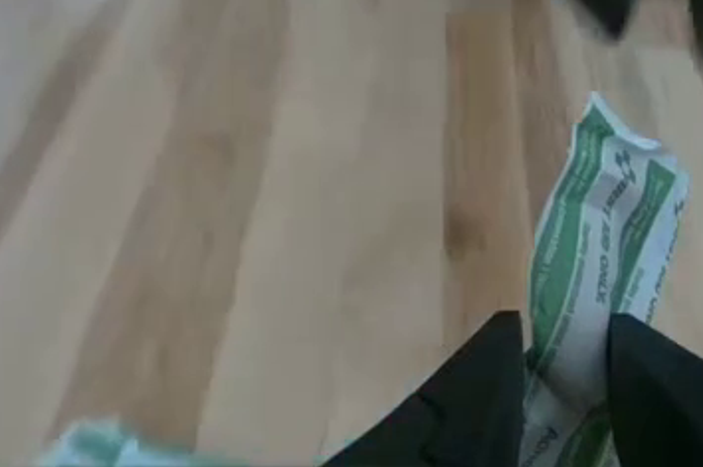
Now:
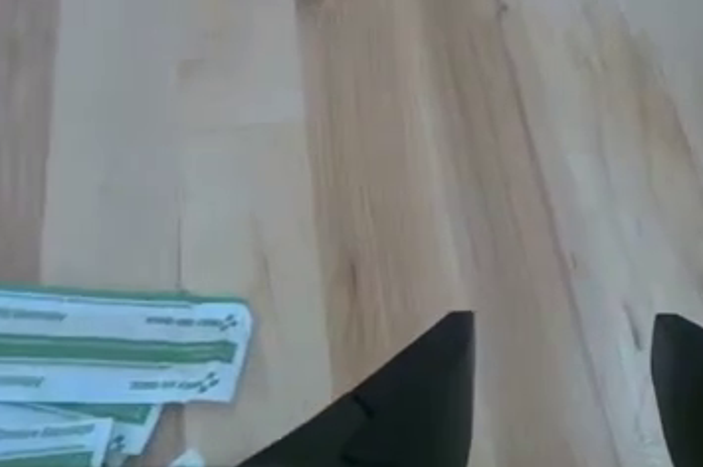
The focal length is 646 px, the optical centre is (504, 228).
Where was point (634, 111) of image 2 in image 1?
out of view
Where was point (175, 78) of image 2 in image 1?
[339, 289]
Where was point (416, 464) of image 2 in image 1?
on the gripper
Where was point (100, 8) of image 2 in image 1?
[284, 215]
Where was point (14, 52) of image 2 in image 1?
[208, 235]
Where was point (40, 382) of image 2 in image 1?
out of view
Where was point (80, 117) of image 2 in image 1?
[254, 306]
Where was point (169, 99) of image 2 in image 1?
[332, 307]
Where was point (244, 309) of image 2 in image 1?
out of view
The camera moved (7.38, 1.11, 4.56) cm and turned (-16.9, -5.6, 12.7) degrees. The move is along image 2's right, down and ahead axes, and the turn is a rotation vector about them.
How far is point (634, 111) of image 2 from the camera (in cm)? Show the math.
Same point in image 1: out of view, so can't triangulate
Estimated depth ≈ 23.1 cm
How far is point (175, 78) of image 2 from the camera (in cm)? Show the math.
Same point in image 1: (339, 289)
Lens distortion: small
Corrected for the turn = (339, 289) rotated by (16.9, 5.6, -12.7) degrees = (400, 127)
Disparity in x = 400 - 175 = 225 px
Pixels from centre = 400 - 504 = -104 px
Depth = (focal length * move right - pixels from centre * move ahead) / disparity = (646 * 7.38 - (-104) * 4.56) / 225 = (4767.48 - (-474.24)) / 225 = 5241.72 / 225 = 23.3 cm
